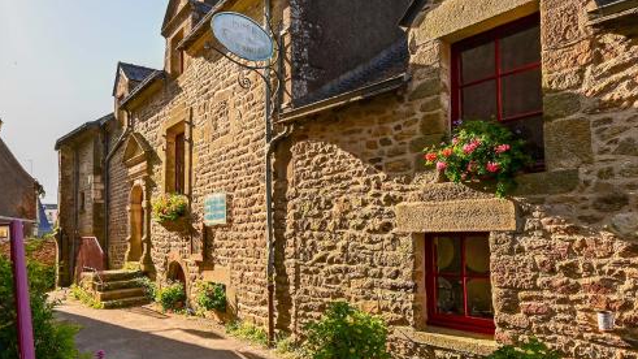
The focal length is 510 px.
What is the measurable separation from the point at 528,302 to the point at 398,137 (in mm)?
2101

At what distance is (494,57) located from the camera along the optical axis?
5.37 meters

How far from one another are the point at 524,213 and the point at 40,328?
3.99 metres

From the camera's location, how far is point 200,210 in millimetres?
9457

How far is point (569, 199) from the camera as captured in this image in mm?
4391

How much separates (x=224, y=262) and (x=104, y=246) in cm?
804

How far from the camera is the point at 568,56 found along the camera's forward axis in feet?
14.5

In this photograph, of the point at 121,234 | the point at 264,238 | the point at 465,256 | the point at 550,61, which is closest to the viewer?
the point at 550,61

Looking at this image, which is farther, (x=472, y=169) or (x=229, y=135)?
(x=229, y=135)

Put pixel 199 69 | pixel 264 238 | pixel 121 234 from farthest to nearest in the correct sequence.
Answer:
pixel 121 234, pixel 199 69, pixel 264 238

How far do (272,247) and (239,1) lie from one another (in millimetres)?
4049

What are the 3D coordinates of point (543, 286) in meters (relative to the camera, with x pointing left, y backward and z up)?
(-1.93, -4.56, -0.92)

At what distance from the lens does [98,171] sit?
50.7 feet

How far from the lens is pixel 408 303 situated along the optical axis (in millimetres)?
5568

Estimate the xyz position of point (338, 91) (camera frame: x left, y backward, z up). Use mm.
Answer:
(-264, -7106, 1221)

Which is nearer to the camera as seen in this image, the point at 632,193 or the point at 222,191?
the point at 632,193

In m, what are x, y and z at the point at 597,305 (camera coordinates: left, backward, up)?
(-2.21, -4.24, -1.00)

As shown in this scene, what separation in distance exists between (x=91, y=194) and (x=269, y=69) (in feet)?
33.6

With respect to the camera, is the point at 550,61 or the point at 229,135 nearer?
the point at 550,61

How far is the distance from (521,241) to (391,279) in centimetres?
155

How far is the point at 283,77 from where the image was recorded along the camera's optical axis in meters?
7.27

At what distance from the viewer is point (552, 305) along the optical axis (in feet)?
14.8

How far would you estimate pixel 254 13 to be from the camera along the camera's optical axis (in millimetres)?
8086
